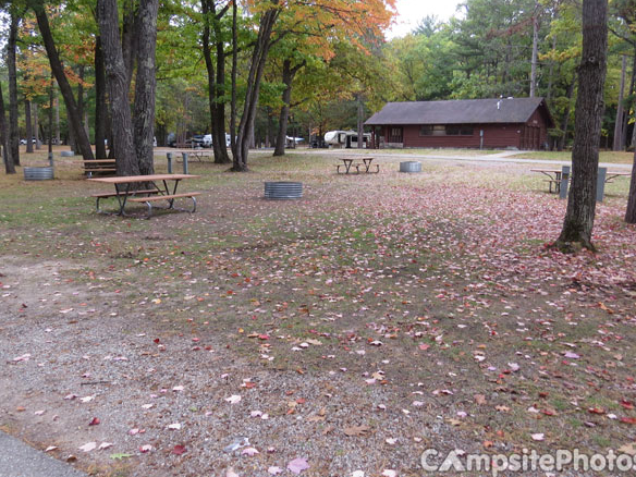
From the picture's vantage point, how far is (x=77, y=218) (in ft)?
36.1

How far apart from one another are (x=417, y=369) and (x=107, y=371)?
8.08 ft

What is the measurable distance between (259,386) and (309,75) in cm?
2936

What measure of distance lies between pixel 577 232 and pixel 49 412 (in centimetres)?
728

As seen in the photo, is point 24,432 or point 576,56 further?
point 576,56

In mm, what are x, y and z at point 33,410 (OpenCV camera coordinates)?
(-1930, 1166, 3552)

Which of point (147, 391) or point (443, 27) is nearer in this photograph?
point (147, 391)

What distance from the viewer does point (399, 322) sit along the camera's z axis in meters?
5.10

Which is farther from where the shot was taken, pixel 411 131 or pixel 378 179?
pixel 411 131

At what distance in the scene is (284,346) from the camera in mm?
4548

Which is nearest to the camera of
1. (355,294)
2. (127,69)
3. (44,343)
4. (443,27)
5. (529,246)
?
(44,343)

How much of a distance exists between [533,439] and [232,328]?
292cm

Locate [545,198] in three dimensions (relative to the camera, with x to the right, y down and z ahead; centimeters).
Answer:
(645, -113, 1423)

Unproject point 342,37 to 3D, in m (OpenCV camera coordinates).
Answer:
(1.12, -9.04, 23.01)

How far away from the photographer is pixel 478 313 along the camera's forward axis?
5.34 m

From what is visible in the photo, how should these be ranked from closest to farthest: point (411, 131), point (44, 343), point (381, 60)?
point (44, 343), point (381, 60), point (411, 131)

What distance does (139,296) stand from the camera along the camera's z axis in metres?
5.99

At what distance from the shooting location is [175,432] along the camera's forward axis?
325 cm

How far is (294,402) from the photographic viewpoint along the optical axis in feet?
11.8

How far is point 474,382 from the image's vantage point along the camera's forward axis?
383cm

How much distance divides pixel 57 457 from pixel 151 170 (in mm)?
11184

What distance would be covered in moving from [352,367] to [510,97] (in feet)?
155

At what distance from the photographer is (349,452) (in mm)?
3001
